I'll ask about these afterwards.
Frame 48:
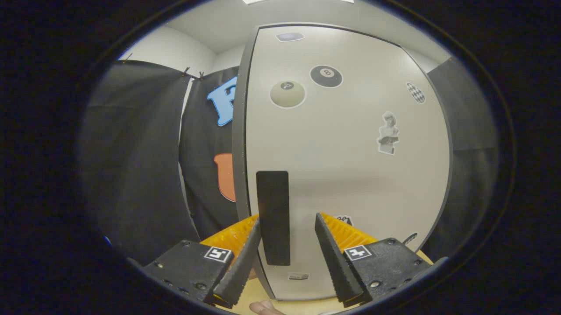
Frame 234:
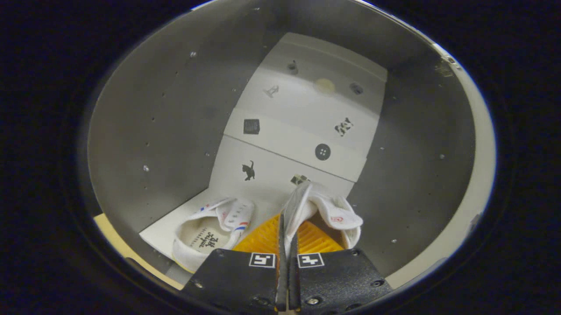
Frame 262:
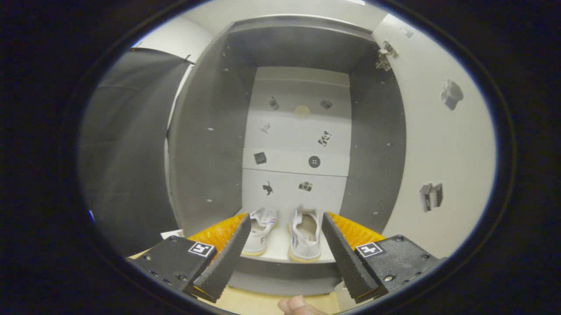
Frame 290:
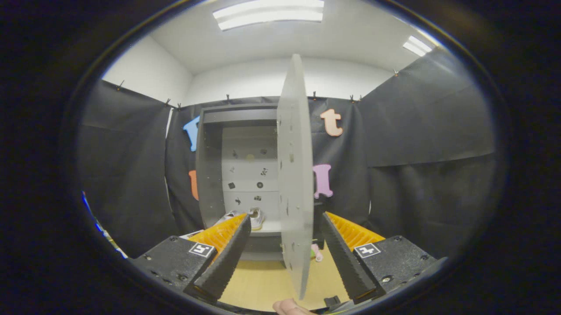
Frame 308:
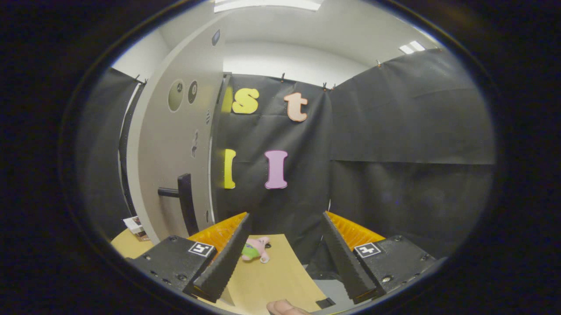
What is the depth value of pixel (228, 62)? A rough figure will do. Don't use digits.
Nine hundred thirty-eight millimetres.
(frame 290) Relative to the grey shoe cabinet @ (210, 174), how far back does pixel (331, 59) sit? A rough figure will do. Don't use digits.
Seven hundred twenty-two millimetres.
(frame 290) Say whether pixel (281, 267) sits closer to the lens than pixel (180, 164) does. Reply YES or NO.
YES.
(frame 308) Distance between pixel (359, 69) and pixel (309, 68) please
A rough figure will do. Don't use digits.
Seven hundred ninety-one millimetres.
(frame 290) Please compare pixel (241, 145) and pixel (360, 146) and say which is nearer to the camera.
Pixel (241, 145).
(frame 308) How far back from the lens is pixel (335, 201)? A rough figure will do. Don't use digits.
One thousand forty-five millimetres.
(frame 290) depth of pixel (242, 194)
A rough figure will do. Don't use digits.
Eight hundred thirteen millimetres.
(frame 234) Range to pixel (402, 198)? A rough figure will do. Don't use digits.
One hundred fifty-seven millimetres.
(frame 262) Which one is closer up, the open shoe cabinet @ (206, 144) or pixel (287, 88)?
The open shoe cabinet @ (206, 144).
